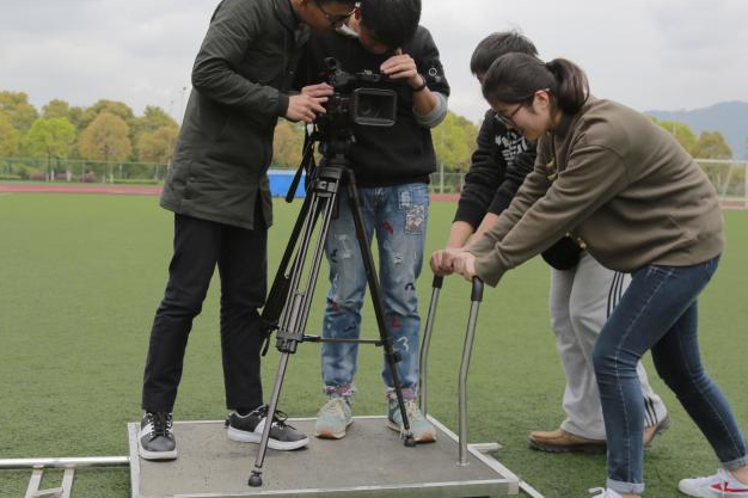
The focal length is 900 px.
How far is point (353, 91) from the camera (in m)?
3.256
